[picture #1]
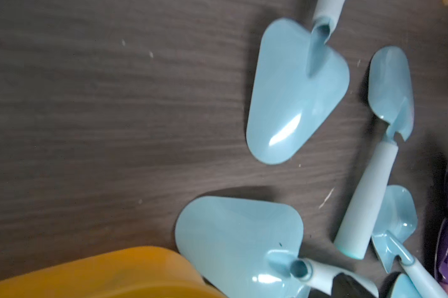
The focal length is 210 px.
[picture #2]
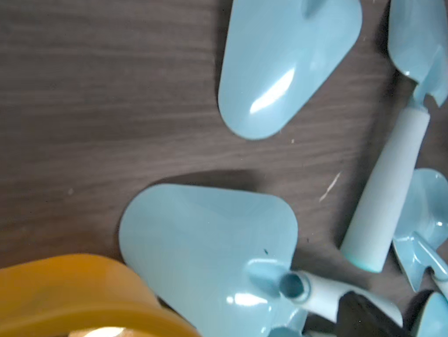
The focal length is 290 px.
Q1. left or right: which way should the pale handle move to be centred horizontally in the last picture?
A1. Left

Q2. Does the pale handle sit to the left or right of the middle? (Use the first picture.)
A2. Right

